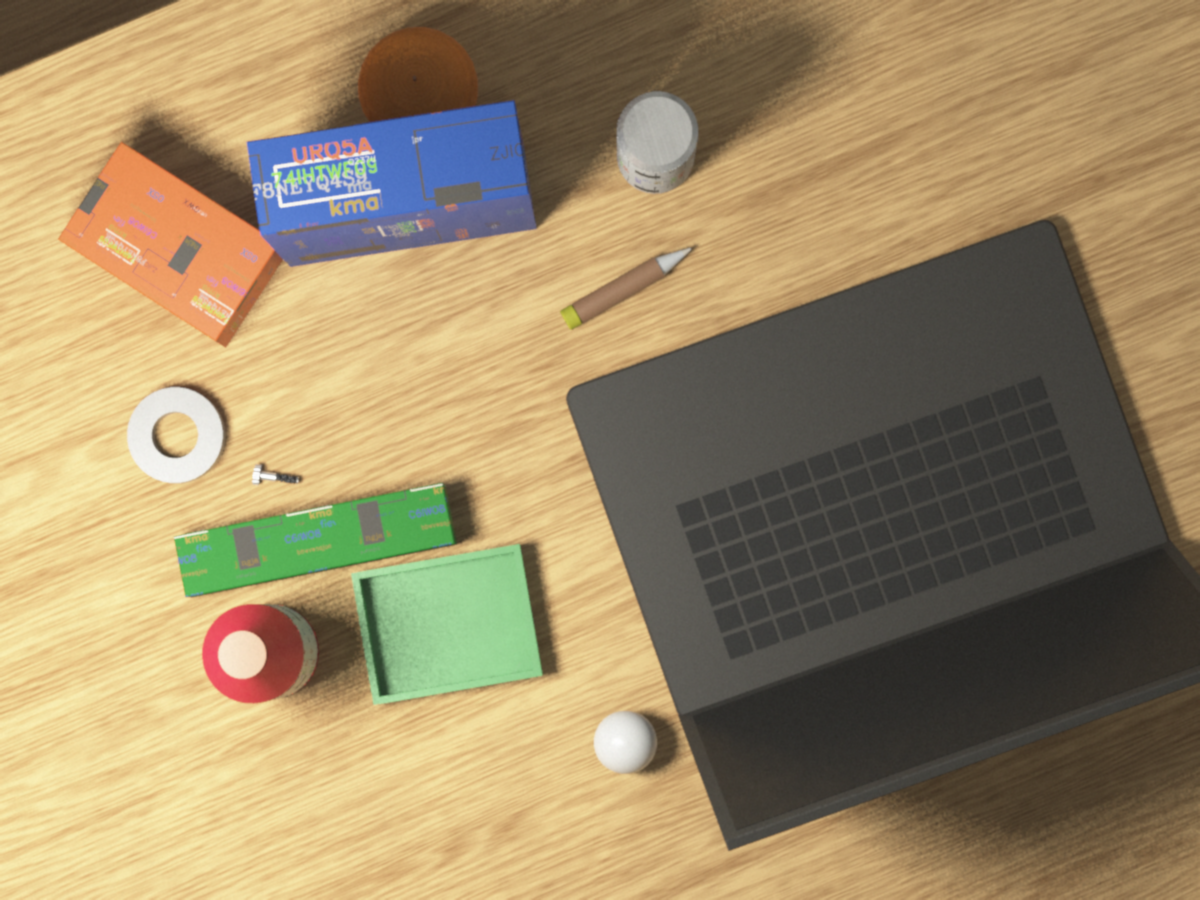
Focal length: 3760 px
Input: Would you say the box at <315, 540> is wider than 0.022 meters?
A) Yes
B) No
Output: A
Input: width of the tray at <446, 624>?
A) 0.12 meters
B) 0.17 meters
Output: A
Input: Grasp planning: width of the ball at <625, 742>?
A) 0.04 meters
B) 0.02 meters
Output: A
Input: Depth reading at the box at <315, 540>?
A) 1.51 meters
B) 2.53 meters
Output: B
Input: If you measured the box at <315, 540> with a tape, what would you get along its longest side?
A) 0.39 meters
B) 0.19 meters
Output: B
